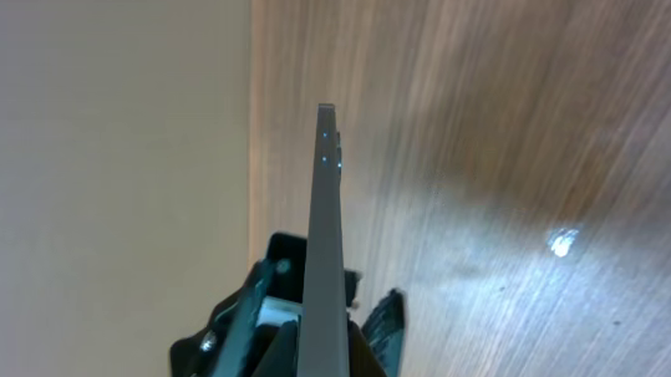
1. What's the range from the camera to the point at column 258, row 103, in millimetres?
517 mm
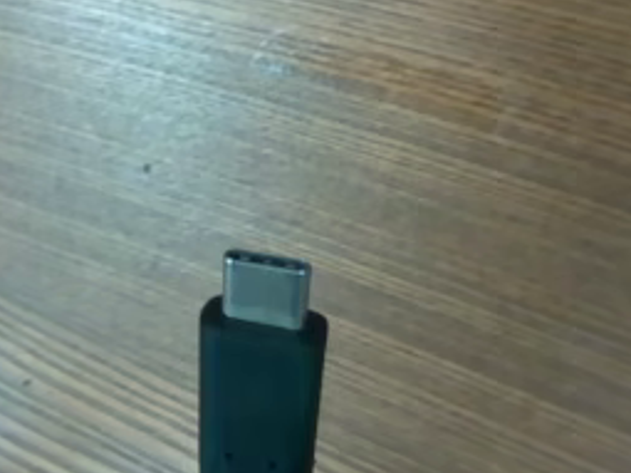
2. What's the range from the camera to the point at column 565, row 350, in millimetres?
261 mm
